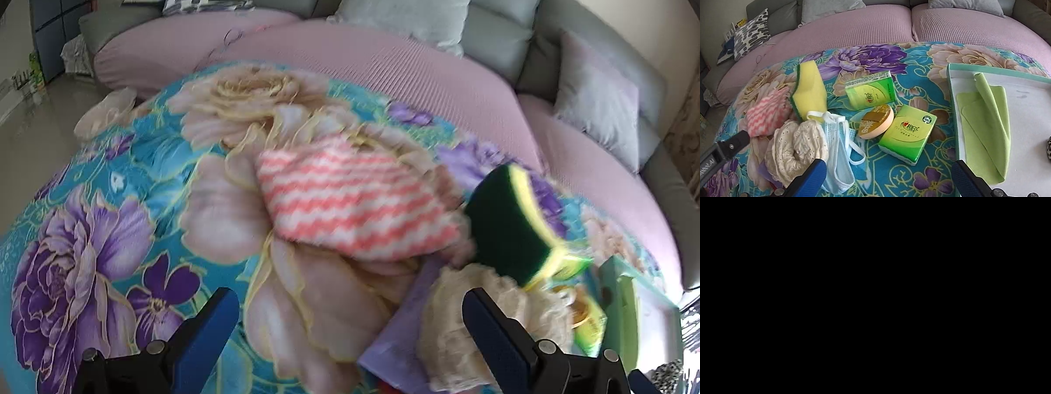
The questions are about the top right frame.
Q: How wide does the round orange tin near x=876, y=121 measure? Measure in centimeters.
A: 5.1cm
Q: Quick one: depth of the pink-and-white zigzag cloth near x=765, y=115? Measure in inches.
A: 8.4in
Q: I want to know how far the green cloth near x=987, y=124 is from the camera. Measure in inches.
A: 6.7in
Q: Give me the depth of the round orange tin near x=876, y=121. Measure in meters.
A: 0.171m
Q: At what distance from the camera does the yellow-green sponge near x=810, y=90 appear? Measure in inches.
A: 6.1in
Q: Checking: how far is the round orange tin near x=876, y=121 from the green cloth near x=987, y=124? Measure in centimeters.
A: 14.7cm
